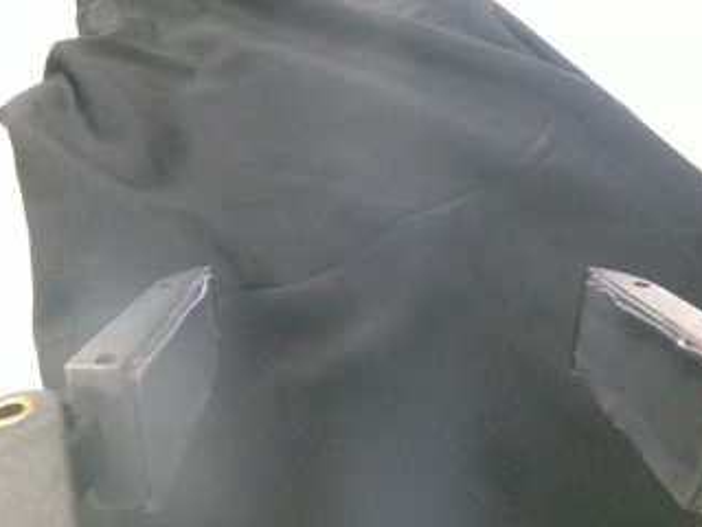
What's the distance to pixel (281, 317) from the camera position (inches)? Roughly 5.7 inches.
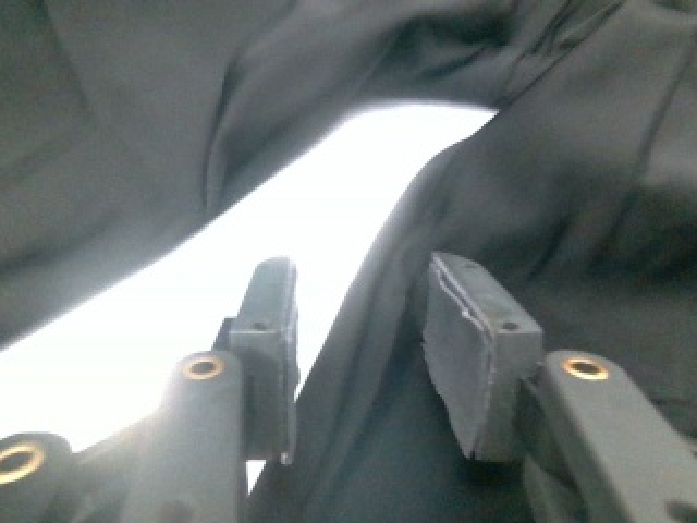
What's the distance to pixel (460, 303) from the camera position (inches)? Roughly 3.3 inches.
